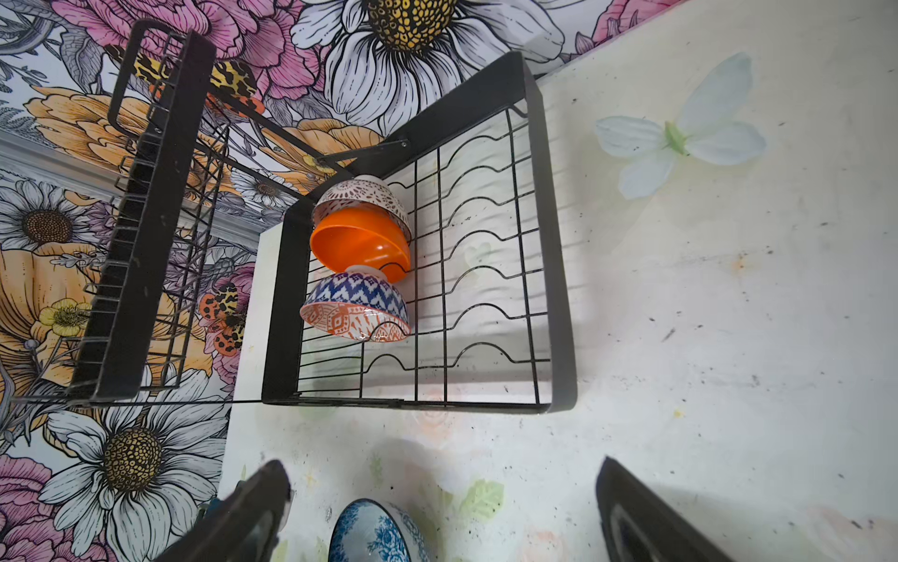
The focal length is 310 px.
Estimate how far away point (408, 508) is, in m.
0.335
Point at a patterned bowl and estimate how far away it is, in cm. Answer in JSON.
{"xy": [353, 299], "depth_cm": 29.1}
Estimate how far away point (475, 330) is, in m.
0.302
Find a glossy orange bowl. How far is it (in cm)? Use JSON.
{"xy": [353, 242], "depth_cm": 37.9}
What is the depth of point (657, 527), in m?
0.064
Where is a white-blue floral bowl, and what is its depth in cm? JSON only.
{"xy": [375, 531], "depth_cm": 33.2}
